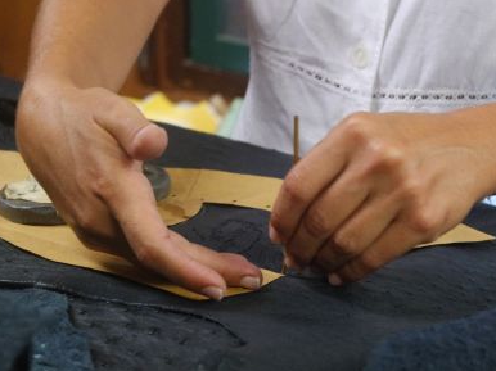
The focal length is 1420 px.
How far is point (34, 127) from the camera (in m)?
0.954
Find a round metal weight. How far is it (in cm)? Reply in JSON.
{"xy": [50, 212], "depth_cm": 98.2}
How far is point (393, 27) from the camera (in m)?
1.114
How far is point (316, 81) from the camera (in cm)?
116.5
